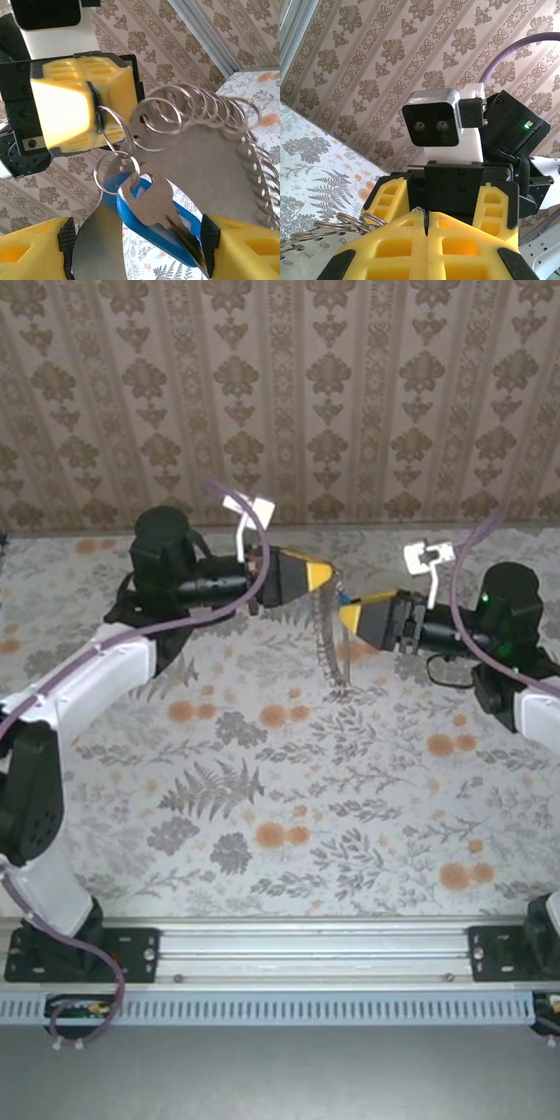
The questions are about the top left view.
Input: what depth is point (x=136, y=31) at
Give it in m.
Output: 0.706
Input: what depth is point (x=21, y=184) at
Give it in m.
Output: 0.729
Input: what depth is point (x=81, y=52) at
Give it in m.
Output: 0.163
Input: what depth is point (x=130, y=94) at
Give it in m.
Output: 0.113
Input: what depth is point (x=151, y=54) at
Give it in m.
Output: 0.736
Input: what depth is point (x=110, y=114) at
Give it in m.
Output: 0.094
